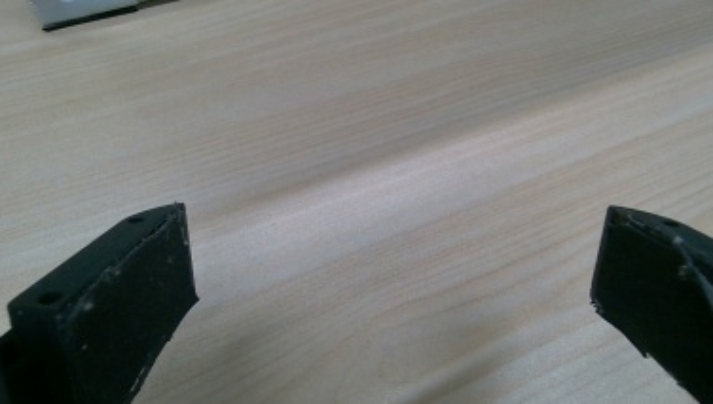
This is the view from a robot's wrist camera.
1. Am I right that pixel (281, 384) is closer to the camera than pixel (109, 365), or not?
No
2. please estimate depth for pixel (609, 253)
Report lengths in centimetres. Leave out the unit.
8.3
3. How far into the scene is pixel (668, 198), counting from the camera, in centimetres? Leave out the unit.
14.6
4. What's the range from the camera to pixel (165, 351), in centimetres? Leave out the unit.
10.8
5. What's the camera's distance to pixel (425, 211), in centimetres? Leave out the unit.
13.5
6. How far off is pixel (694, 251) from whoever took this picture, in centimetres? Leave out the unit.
6.7
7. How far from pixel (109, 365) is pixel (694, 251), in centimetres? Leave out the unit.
9.5
